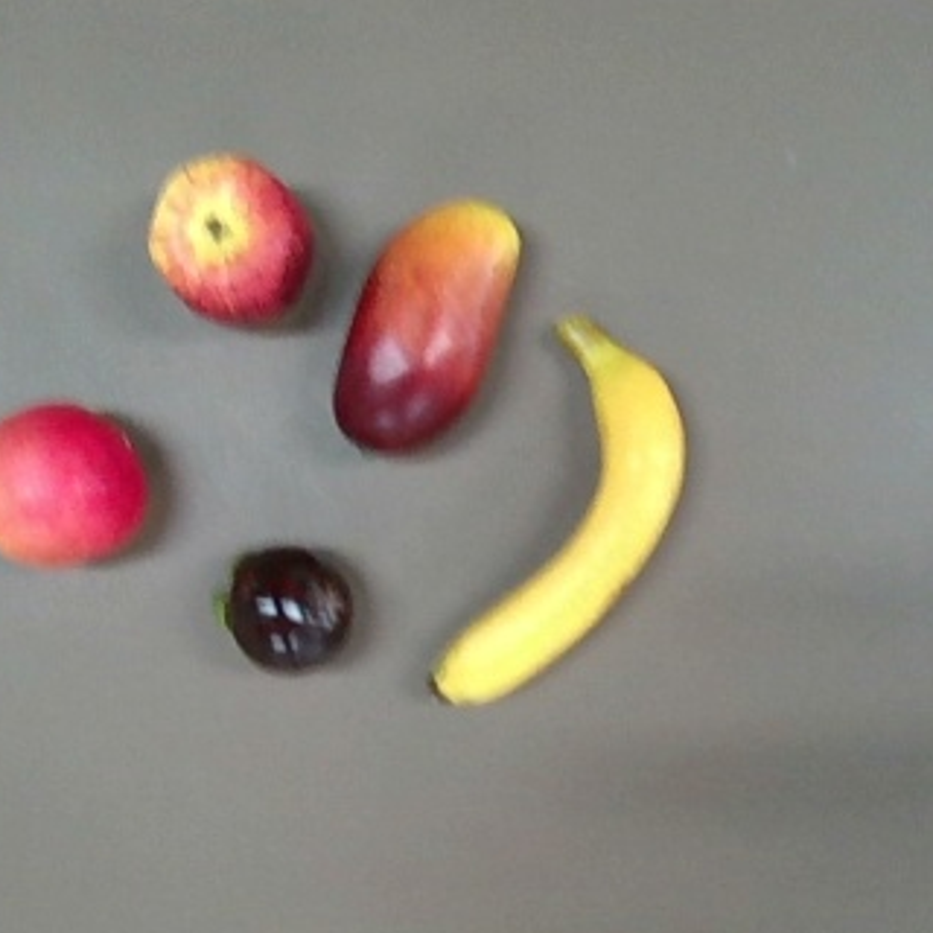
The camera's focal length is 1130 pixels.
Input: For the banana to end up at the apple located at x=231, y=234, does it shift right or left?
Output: Left
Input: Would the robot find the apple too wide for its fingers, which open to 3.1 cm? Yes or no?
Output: Yes
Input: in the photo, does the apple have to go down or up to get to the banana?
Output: Down
